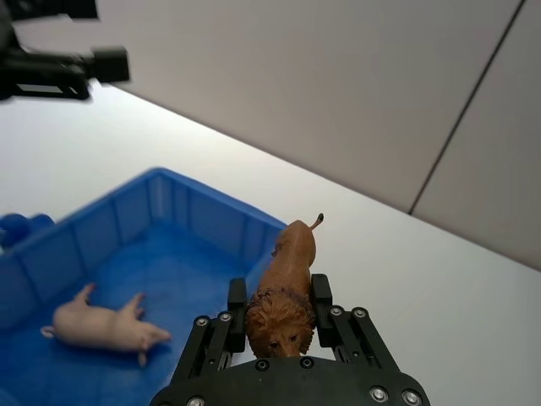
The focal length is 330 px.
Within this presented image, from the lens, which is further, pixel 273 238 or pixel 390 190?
pixel 390 190

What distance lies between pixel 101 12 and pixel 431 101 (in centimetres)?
64.3

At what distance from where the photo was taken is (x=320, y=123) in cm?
53.1

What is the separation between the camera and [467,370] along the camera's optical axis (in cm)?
32.4

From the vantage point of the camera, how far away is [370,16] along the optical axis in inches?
16.73

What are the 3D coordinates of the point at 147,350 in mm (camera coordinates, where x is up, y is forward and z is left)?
(-127, 286, 104)

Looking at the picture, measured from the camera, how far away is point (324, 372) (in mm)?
107

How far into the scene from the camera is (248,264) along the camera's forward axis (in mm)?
382

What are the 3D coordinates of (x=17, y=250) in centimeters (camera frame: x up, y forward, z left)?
(-3.8, 26.4, 20.1)

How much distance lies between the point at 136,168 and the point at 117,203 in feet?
0.57

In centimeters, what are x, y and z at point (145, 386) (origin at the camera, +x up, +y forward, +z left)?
(-14.7, 26.5, 9.8)

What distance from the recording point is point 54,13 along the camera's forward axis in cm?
22.3

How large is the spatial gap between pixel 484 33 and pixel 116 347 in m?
0.49

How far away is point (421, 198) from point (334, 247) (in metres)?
0.17

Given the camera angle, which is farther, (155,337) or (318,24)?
(318,24)

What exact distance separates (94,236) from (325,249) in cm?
26.7

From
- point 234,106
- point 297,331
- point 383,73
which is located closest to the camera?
point 297,331

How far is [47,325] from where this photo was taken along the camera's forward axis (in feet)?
0.95

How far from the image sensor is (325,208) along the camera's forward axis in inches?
19.45

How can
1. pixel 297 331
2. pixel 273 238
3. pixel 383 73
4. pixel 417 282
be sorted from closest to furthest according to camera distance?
pixel 297 331 < pixel 273 238 < pixel 417 282 < pixel 383 73

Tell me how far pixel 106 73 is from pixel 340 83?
1.212 ft

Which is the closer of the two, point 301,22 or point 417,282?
point 417,282

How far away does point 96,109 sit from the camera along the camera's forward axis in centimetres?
61.7
